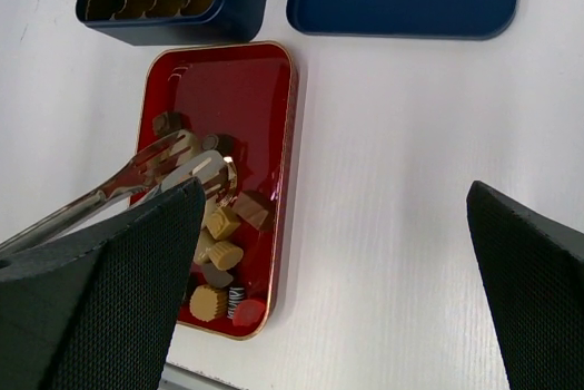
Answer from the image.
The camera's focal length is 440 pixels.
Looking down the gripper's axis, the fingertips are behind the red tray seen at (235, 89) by 20cm.
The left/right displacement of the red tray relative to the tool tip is 9cm to the left.
